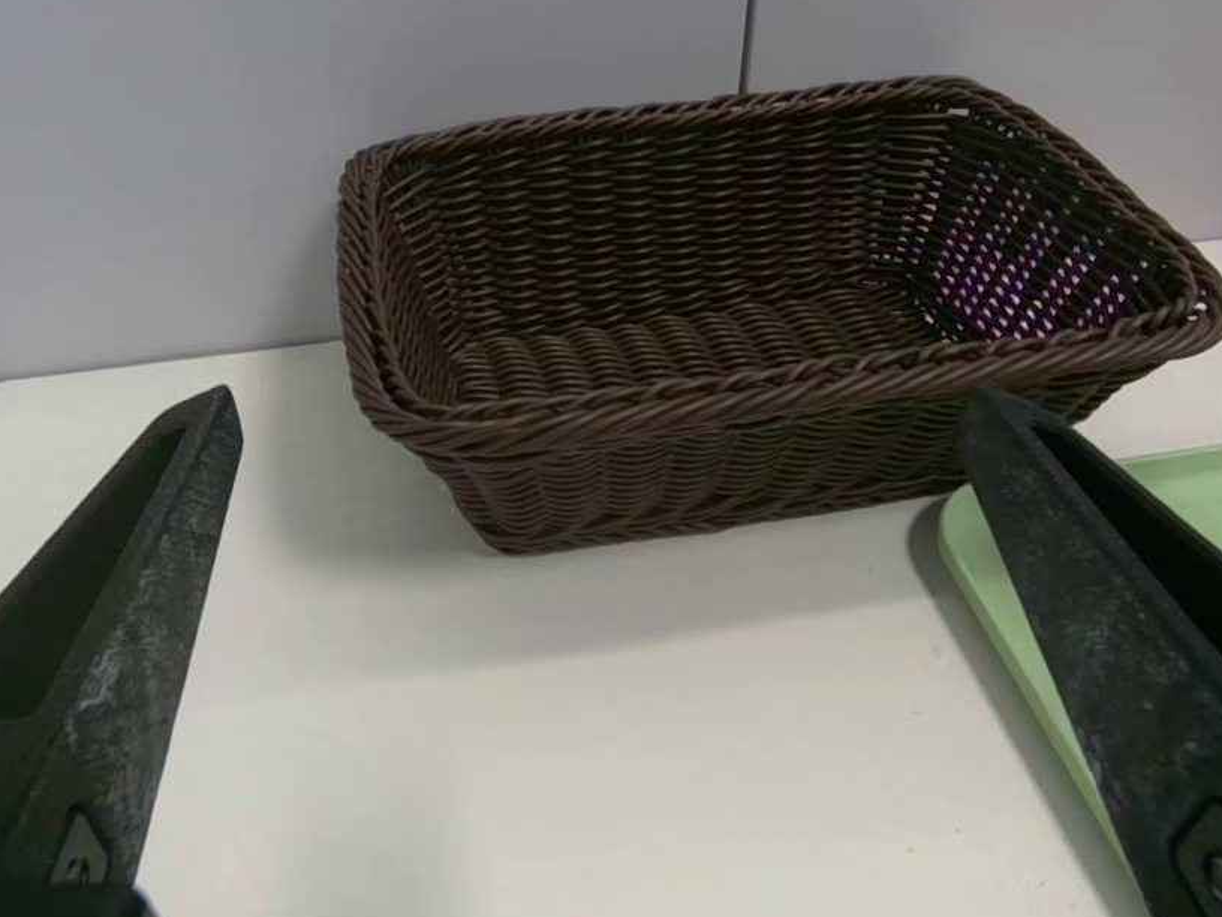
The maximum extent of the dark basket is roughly 29.5cm.
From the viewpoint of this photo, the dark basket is 47.7cm away.
